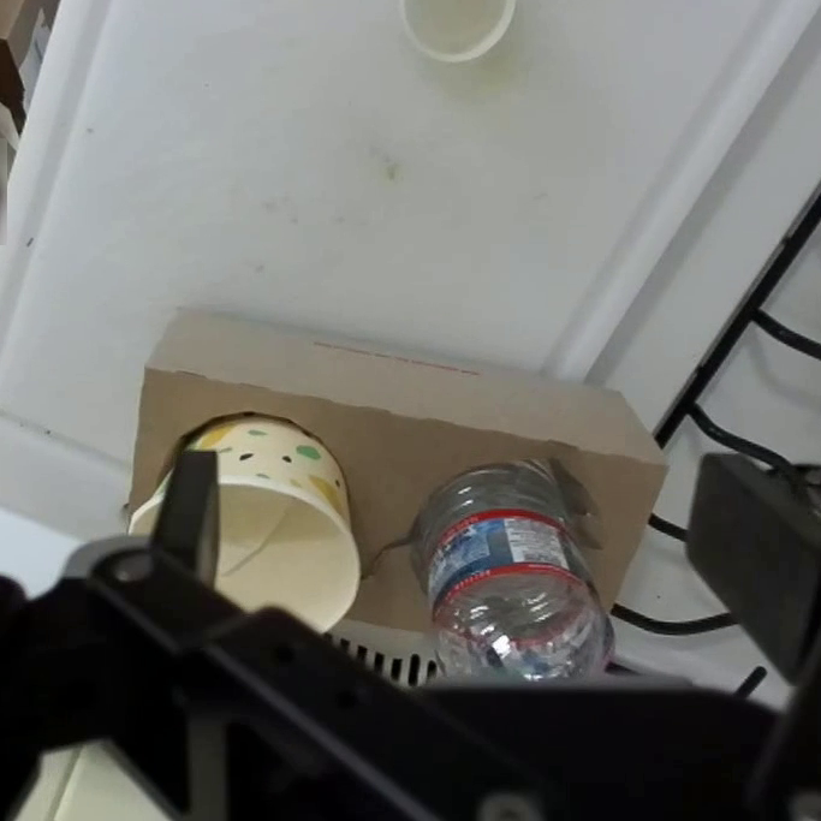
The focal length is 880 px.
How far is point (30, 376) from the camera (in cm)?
44.7
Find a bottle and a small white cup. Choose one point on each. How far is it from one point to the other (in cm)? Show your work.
Bottle: pixel (513, 567), depth ≈ 31.0 cm
Small white cup: pixel (458, 5), depth ≈ 35.4 cm
Difference in the image plane ≈ 21.7 cm
Depth difference = 35.4 − 31.0 = 4.4 cm
Distance = √(difference in the image plane² + depth difference²) = √(21.7² + 4.4²) = 22.1 cm
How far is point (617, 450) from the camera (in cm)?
35.6
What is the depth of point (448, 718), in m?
0.08
